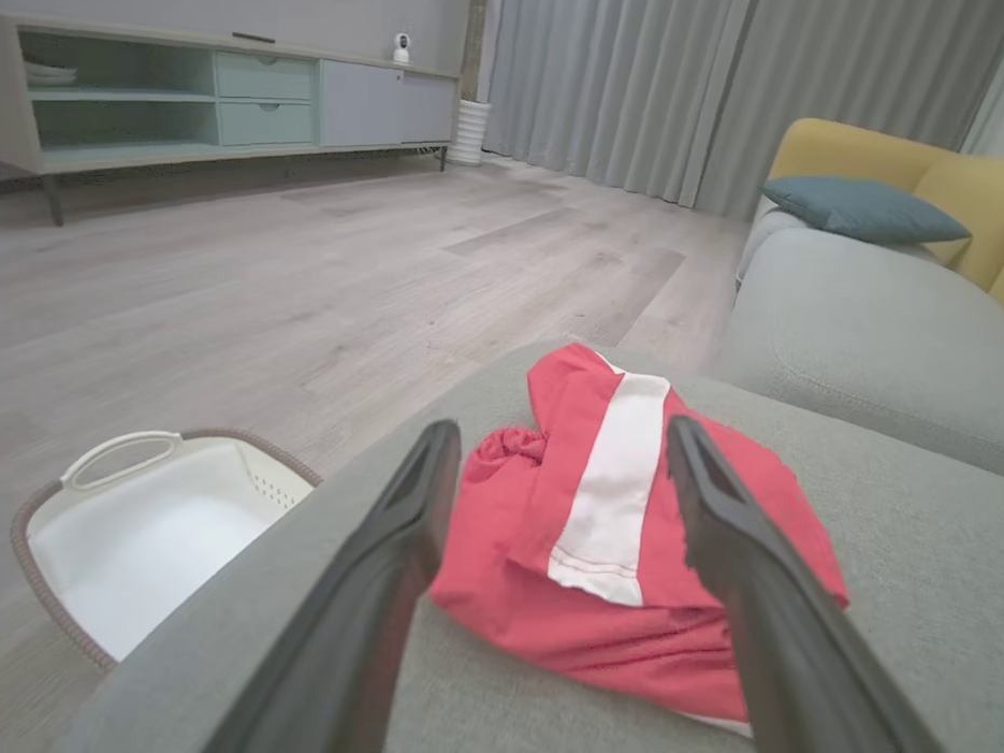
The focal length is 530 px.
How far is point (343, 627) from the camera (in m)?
0.061
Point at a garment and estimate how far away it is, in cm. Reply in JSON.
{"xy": [566, 582], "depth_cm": 22.4}
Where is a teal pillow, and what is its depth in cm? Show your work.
Pixel: (862, 208)
Edges: (760, 189), (967, 230)
Span in pixels = sqrt((967 - 760)^2 + (230 - 189)^2) = 211 px
Actual span: about 63.0 cm
Distance = focal length * actual span / span in pixels = 530 * 63.0 / 211 = 158.2 cm
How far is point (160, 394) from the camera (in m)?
0.890
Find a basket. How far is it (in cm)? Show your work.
Pixel: (127, 534)
Edges: (44, 607), (241, 432)
Span in pixels = sqrt((241 - 44)^2 + (607 - 432)^2) = 264 px
Actual span: about 25.1 cm
Distance = focal length * actual span / span in pixels = 530 * 25.1 / 264 = 50.4 cm
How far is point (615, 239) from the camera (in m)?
2.402
